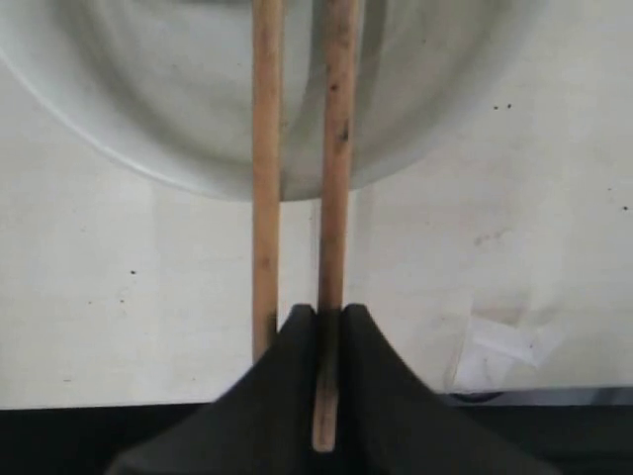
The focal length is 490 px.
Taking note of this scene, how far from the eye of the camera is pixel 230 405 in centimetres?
7.2

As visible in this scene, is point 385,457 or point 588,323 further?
point 588,323

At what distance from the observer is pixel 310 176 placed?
116mm

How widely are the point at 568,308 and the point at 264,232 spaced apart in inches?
5.71

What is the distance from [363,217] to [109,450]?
14.4 centimetres

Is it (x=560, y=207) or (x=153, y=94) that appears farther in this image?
(x=560, y=207)

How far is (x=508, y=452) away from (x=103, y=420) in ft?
0.609

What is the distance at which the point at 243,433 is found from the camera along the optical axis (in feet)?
0.206

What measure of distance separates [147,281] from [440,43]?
0.419 ft

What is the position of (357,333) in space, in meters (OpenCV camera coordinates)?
(0.008, 0.023, 0.098)

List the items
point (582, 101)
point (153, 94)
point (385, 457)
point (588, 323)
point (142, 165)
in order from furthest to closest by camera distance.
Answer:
point (588, 323)
point (582, 101)
point (153, 94)
point (142, 165)
point (385, 457)

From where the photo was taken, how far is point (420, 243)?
0.597ft

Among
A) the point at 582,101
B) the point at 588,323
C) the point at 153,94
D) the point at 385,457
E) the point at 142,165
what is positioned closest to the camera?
the point at 385,457

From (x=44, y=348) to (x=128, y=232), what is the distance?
58 mm

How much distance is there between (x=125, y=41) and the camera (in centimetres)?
13.7

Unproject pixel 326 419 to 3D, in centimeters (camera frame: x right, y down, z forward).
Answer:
(0.2, 4.3, 10.5)

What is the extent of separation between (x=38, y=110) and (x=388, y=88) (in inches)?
4.42

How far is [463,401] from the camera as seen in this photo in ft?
0.674

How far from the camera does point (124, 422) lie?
201mm

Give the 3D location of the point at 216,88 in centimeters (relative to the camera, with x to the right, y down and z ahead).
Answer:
(-3.0, -3.9, 14.9)

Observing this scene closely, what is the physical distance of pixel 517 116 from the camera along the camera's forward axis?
16.9 cm

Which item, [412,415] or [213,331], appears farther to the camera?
[213,331]

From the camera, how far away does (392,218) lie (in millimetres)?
178
